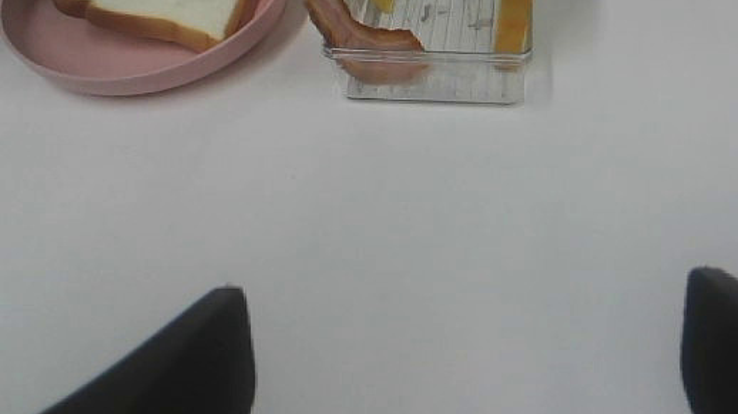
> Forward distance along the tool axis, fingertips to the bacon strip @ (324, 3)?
34.1 centimetres
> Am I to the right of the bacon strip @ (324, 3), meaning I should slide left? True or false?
true
